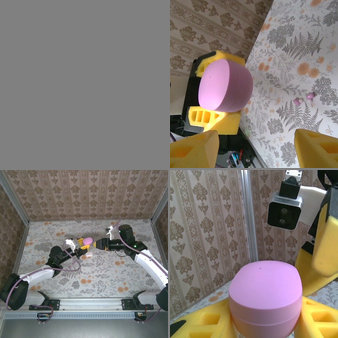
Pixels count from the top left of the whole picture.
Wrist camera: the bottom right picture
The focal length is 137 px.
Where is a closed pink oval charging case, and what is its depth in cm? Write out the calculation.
Position in the image: (265, 292)
Opposite edges: (229, 299), (302, 299)
Span in pixels = 302 − 229 = 73 px
Physical span ≈ 3.7 cm
Depth = focal length × physical span ÷ span in pixels = 137 × 3.7 ÷ 73 = 6.9 cm
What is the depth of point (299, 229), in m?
0.697
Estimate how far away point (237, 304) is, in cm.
6.5
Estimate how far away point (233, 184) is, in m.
0.713
